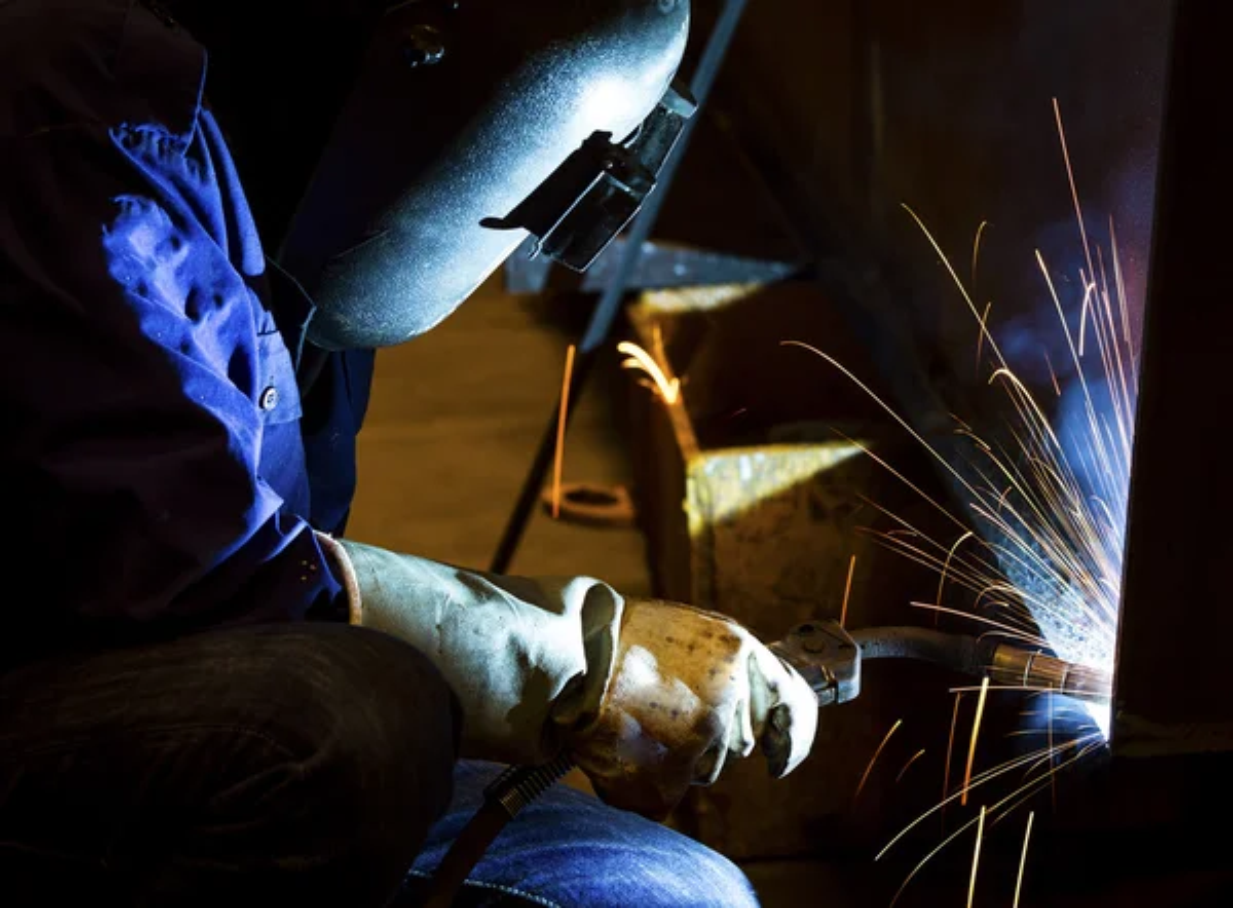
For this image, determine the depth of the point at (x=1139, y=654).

1162 millimeters, roughly.

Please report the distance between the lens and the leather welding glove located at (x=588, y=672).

Approximately 1225 millimeters.

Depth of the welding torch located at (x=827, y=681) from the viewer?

The camera is 1279 millimeters from the welding torch located at (x=827, y=681).

